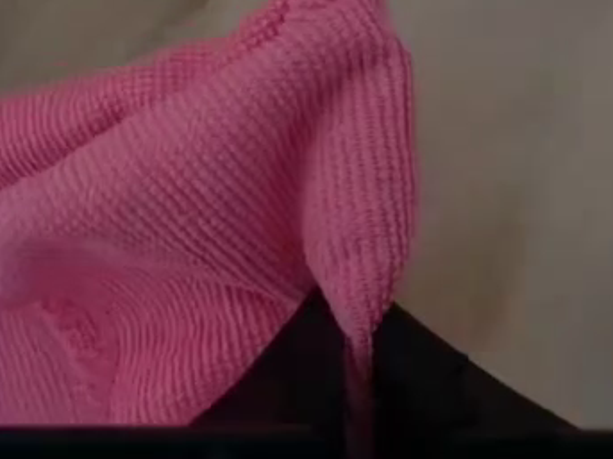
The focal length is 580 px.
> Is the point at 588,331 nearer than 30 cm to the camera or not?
Yep
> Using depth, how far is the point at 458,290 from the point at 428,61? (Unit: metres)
~0.059 m
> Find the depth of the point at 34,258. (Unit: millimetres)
~114 mm
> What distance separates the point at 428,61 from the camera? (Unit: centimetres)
~14.7 cm
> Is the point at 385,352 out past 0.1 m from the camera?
Nope
